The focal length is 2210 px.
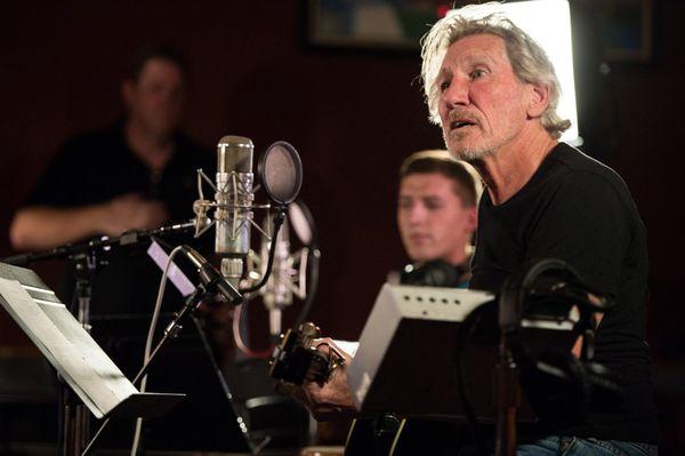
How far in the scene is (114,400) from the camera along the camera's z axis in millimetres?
4258

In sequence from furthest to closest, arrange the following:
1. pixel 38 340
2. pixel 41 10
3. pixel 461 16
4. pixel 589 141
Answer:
pixel 41 10
pixel 589 141
pixel 461 16
pixel 38 340

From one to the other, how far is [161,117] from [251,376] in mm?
1565

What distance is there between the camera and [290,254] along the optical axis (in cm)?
1054

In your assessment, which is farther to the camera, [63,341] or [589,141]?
[589,141]

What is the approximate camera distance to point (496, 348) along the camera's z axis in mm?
3943

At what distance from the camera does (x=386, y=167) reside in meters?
11.5

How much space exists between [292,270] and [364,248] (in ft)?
7.84

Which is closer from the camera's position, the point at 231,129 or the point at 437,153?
the point at 437,153

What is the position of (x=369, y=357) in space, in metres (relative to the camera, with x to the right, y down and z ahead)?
(0.05, 0.23, 3.97)

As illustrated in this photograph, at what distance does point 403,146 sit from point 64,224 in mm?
3257

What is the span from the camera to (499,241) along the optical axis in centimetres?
487

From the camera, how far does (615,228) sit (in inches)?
172

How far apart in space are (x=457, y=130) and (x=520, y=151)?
16 centimetres

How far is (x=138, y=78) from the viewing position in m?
9.31

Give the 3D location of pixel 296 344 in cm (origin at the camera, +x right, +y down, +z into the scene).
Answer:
(-9, 24, 452)

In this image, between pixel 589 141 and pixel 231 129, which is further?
pixel 231 129

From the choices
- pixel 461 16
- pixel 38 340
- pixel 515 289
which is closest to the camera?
pixel 515 289

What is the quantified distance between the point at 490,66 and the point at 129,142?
436 centimetres

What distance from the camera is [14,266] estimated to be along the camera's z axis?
16.2 ft

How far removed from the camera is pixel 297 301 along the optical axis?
11.2 metres

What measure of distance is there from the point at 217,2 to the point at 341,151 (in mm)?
1017

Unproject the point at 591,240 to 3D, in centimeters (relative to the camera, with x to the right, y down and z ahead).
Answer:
(48, 2, 429)
